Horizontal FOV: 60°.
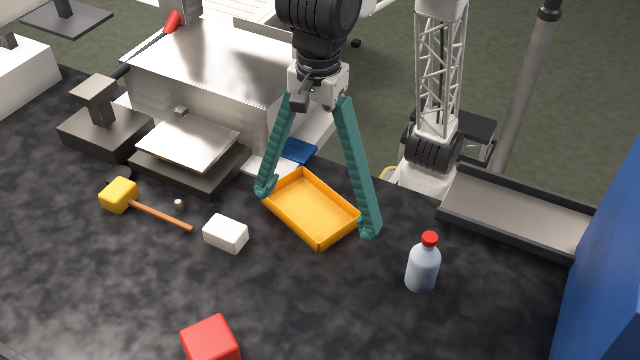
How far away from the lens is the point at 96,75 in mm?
1448

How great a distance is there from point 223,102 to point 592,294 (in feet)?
3.082

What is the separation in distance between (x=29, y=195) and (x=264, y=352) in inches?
29.48

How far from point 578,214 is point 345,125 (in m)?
0.803

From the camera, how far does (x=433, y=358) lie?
1093 mm

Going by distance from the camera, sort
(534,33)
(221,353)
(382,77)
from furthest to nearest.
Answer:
(382,77), (534,33), (221,353)

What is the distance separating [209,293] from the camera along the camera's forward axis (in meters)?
1.192

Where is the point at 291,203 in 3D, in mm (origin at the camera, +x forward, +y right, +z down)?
(1376, -71, 59)

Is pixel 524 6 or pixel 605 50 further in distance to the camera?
pixel 524 6

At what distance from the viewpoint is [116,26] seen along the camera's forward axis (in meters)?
3.738

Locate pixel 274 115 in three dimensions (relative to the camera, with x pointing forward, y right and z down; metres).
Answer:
(1.403, -0.116, -0.164)

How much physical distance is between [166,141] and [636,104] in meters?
2.874

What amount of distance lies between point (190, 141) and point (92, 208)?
28.9 cm

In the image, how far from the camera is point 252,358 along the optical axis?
1088 mm

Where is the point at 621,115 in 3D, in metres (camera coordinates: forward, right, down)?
(3.125, 1.705, -0.365)

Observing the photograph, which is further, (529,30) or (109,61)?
(529,30)

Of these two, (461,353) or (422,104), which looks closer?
(461,353)

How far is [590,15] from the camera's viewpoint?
393.0 cm

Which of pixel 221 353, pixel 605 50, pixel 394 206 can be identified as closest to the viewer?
pixel 221 353

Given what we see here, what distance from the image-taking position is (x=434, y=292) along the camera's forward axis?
120.2 cm

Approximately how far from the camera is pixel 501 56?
11.610 feet

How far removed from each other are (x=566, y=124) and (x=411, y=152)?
174.8 cm

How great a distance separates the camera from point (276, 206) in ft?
4.329
